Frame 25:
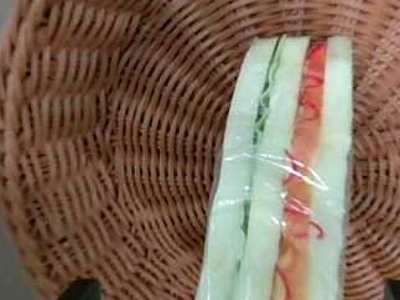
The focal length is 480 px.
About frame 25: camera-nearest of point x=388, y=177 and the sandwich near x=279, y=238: The sandwich near x=279, y=238.
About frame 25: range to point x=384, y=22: 210 mm.
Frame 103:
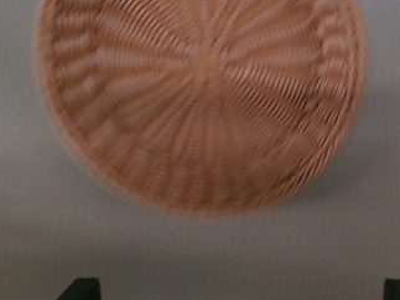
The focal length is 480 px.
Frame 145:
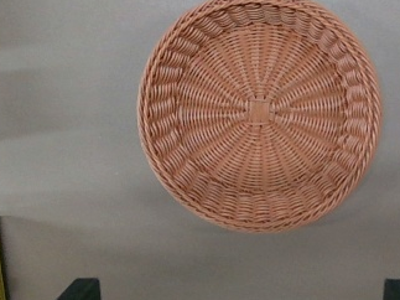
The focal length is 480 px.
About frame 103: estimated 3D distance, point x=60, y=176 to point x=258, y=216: 214 mm.
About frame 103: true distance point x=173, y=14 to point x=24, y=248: 310 mm.
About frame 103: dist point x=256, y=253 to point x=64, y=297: 414 mm.
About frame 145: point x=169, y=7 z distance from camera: 619 mm.
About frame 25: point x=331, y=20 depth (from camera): 216 mm.
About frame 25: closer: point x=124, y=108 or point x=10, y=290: Point x=124, y=108.
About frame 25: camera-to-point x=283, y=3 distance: 220 mm.
